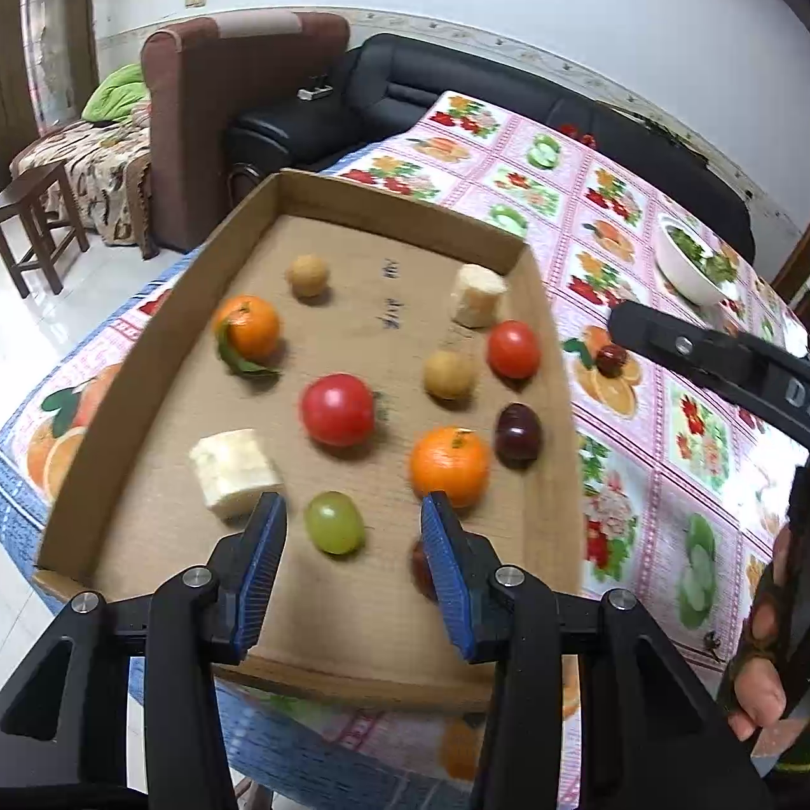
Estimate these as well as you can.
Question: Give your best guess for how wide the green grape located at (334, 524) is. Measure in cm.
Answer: 2.2

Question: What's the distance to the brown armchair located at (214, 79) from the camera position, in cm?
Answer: 87.2

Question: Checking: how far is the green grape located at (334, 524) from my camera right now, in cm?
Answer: 14.8

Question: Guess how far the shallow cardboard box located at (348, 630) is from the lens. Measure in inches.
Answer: 5.5

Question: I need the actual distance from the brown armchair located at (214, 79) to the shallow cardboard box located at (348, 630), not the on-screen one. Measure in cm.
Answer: 139.9

